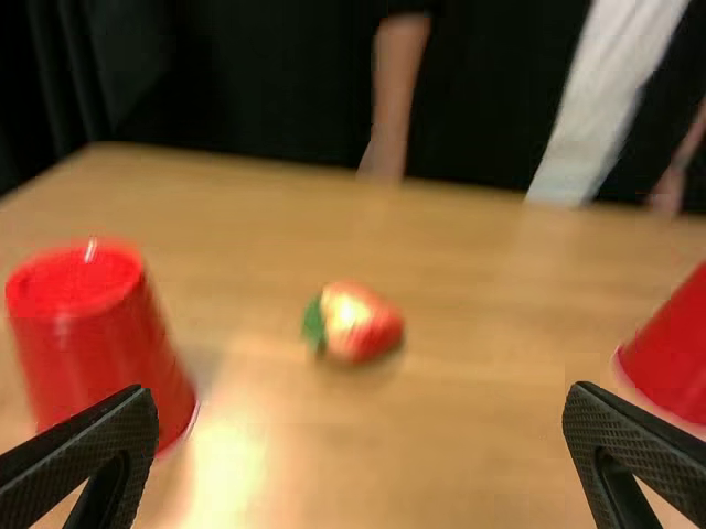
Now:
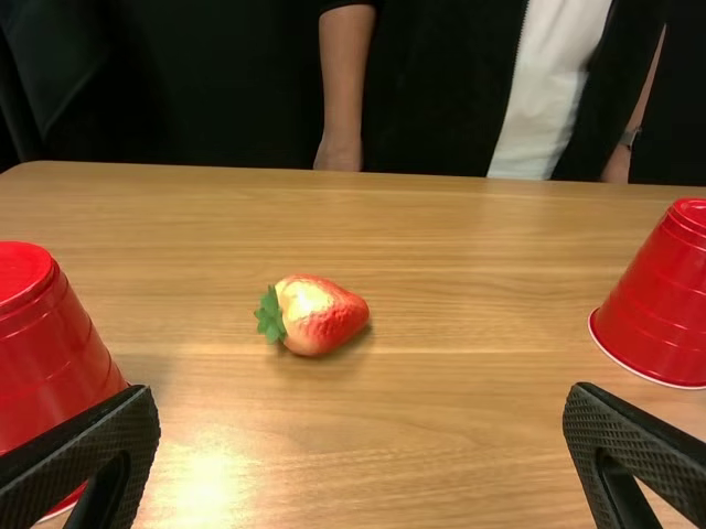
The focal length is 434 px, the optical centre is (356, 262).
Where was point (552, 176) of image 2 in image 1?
[594, 198]
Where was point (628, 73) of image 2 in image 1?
[685, 100]
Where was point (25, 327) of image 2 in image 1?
[117, 329]
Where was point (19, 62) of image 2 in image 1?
[98, 58]
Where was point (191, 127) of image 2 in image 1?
[246, 126]
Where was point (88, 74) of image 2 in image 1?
[157, 72]
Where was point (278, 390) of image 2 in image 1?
[315, 393]
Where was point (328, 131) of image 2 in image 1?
[376, 135]
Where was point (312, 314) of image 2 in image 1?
[349, 328]
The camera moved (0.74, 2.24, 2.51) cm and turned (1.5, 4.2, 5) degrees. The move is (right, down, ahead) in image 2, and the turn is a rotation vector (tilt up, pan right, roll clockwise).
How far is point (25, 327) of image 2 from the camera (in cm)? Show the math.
Same point in image 1: (117, 329)
Lens distortion: small
With the camera's turn undone = (117, 329) rotated by (-1.5, -4.2, -5) degrees = (80, 367)
Disparity in x = 80 − 25 = 55 px
Pixels from centre = 80 − 356 = -276 px
Depth = (focal length × move right − pixels from centre × move ahead) ÷ disparity = (434 × 0.74 − (-276) × 2.51) ÷ 55 = (321.16 − (-692.76)) ÷ 55 = 1013.92 ÷ 55 = 18.4 cm
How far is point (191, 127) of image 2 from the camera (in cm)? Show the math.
Same point in image 1: (246, 126)
Lens distortion: small
With the camera's turn undone = (246, 126) rotated by (-1.5, -4.2, -5) degrees = (201, 147)
Disparity in y = 147 − 127 = 20 px
Pixels from centre = 147 − 262 = -115 px
Depth = (focal length × move down − pixels from centre × move ahead) ÷ disparity = (434 × 2.24 − (-115) × 2.51) ÷ 20 = (972.16 − (-288.65)) ÷ 20 = 1260.81 ÷ 20 = 63.0 cm
